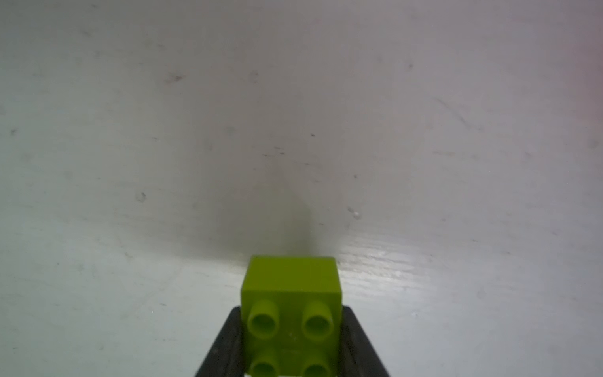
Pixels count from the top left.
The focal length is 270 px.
the lime green lego brick at (293,286) depth estimate	8.7 centimeters.
point (116,322) camera depth	12.5 centimeters.
the lime green lego brick at (293,286) / point (576,249) distance	12.1 centimeters.
distance from point (143,277) to point (503,263)	15.7 centimeters.
